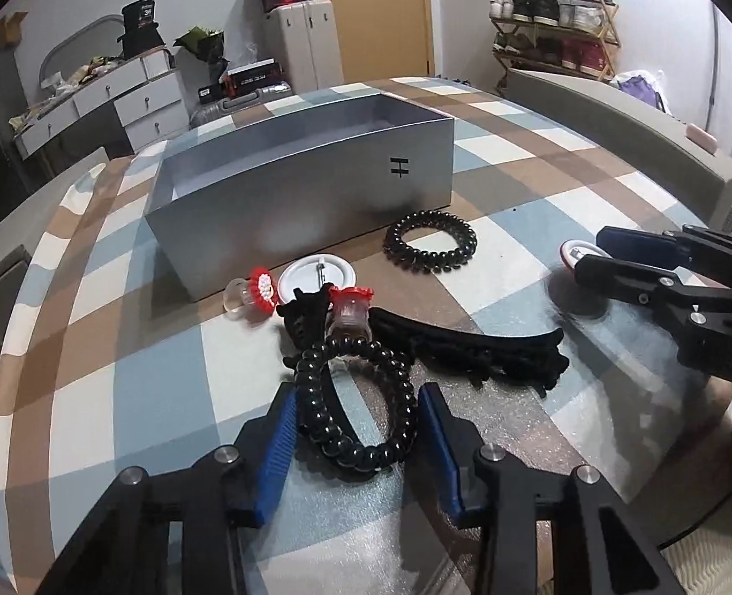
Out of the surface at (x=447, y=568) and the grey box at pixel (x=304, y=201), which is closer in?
Closer: the surface at (x=447, y=568)
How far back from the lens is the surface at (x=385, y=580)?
Depth: 0.080 m.
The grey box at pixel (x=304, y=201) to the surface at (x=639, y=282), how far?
The distance is about 0.170 m.
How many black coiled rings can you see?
There are two black coiled rings.
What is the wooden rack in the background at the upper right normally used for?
It is normally used for storing shoes.
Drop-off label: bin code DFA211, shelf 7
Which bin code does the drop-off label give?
Bin code DFA211
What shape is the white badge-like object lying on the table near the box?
Round
